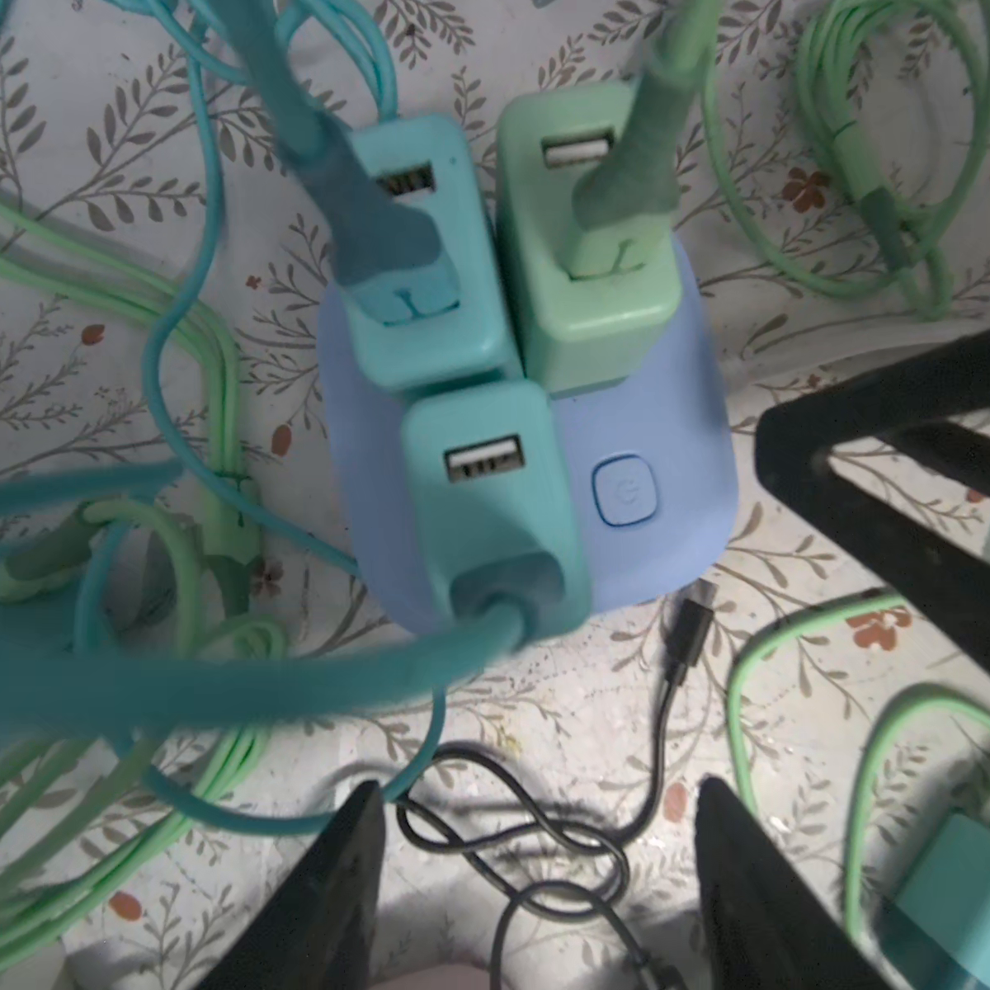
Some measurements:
**Is the gripper to the right of the teal charger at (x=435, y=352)?
A. No
B. Yes**
B

**Which way along the left-right axis of the frame is the power button from the hand?
A. right
B. left**
A

**How does the power button compare with the teal charger in distance from the camera? Choose closer or farther.
A. farther
B. closer**
A

**From the gripper's fingertips, is the teal plug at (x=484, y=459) farther than 0.04m away in a straight line?
A. No
B. Yes**
B

**Should the gripper be moved down or up in the picture so that it moves toward the teal charger?
A. down
B. up**
B

